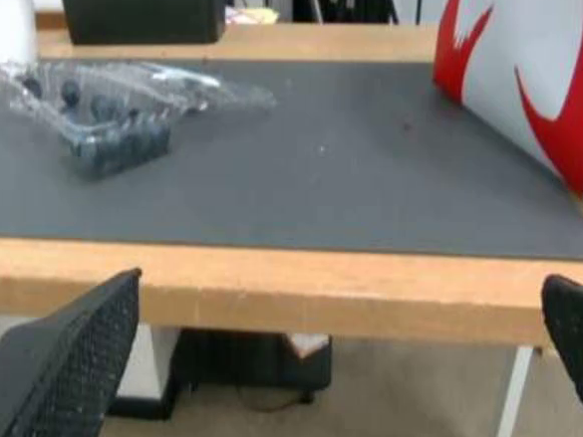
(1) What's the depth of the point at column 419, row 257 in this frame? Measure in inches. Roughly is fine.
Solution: Around 11 in.
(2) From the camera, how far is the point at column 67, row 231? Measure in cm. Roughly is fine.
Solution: Around 33 cm.
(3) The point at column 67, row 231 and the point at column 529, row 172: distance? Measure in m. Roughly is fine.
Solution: Around 0.34 m.
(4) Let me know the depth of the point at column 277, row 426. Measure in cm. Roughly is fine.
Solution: Around 123 cm.
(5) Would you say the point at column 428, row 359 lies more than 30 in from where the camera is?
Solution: Yes.
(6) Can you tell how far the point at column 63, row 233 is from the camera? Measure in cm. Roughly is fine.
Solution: Around 32 cm.
